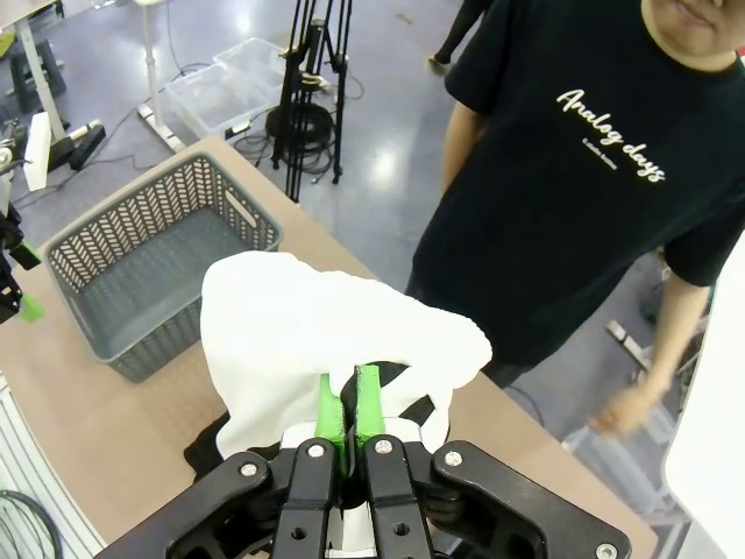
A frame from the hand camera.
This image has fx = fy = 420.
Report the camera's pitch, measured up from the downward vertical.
32°
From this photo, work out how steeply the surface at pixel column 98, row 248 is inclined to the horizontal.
87°
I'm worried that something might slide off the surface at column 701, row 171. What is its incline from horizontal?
87°
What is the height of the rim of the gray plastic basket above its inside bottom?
0.116m
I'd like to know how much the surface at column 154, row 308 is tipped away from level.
0°
